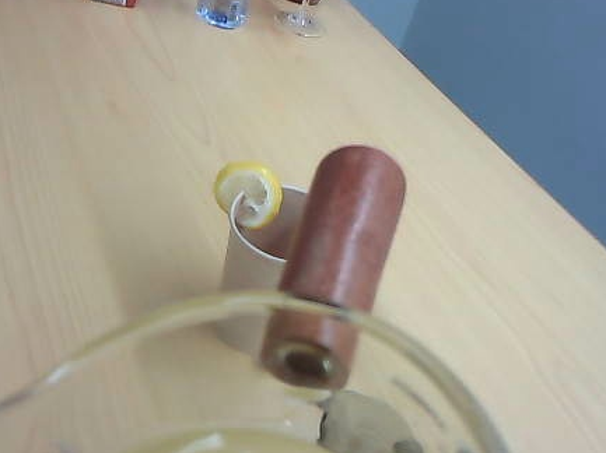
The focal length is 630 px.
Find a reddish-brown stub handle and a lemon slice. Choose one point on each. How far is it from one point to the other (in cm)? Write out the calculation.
Reddish-brown stub handle: pixel (354, 197), depth: about 10.8 cm
Lemon slice: pixel (249, 179), depth: about 39.6 cm
Gap in the image plane: about 6.0 cm
Depth gap = 39.6 - 10.8 = 28.8 cm
Straight-line distance = sqrt(gap in the image plane^2 + depth gap^2) = sqrt(6.0^2 + 28.8^2) = 29.4 cm
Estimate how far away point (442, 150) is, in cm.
74.0
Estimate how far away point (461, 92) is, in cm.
245.8
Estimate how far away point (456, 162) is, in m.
0.730
